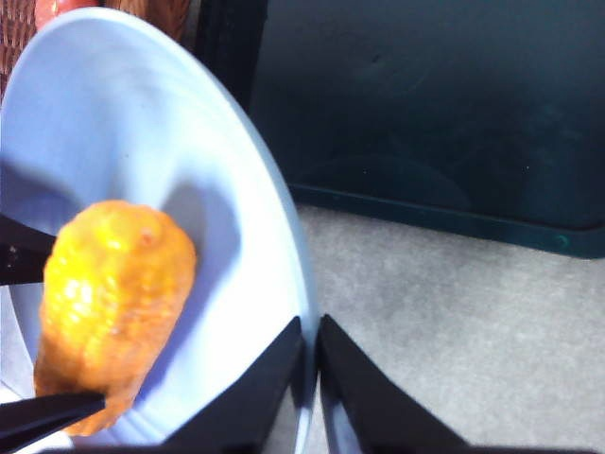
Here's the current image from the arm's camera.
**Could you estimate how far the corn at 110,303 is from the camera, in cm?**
about 14.2cm

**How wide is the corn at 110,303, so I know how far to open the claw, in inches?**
about 1.8in

